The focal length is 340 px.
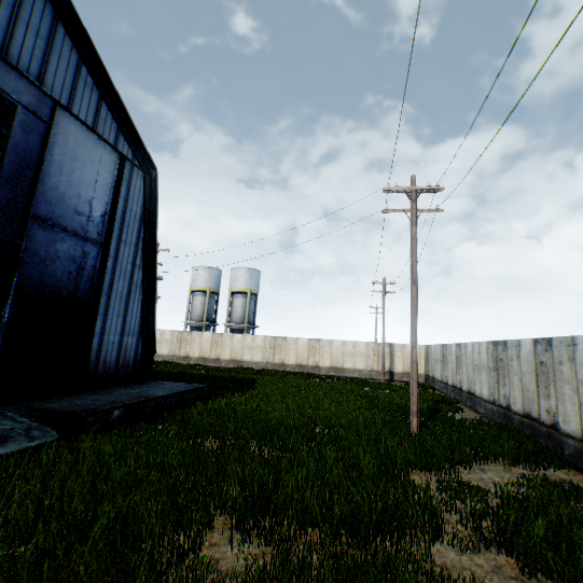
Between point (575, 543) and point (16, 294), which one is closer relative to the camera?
point (575, 543)

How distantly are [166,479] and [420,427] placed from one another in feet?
31.0

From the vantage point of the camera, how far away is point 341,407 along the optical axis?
16.2m

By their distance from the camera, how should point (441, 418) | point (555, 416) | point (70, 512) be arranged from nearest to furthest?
point (70, 512)
point (555, 416)
point (441, 418)

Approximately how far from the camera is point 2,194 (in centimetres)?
1095

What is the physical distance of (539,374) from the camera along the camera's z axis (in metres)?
12.0

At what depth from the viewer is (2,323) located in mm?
11300

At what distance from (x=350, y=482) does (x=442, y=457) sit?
361cm

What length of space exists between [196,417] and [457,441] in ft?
29.0

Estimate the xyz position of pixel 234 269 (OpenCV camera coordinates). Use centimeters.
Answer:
(-762, -301, 4663)

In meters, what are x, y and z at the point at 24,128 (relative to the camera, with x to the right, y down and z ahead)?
(-8.83, -5.41, 11.43)

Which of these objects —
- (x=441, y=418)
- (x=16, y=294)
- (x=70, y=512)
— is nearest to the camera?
(x=70, y=512)

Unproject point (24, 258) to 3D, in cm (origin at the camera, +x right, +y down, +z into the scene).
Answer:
(-903, -117, 1195)

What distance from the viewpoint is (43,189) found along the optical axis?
489 inches

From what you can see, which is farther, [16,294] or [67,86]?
[67,86]

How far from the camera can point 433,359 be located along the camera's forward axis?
30.2 m

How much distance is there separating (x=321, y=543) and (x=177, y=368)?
2906cm

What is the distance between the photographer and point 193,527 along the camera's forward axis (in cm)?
530

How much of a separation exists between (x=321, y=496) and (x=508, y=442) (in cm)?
844

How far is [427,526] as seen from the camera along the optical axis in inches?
231

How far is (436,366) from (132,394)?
23697 millimetres

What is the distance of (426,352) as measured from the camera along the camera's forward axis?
33864 millimetres

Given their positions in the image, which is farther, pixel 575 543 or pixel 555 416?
pixel 555 416
